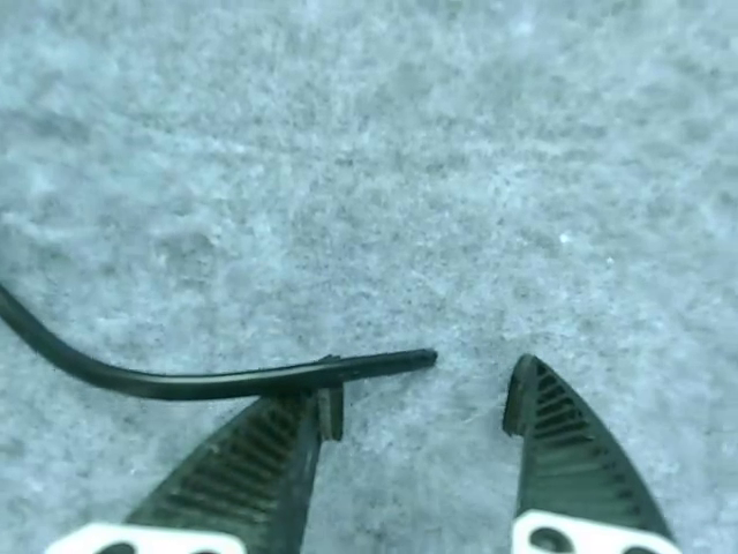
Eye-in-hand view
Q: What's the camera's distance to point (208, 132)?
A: 5.3 inches
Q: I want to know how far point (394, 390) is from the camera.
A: 5.3 inches
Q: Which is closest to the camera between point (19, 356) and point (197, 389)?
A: point (197, 389)
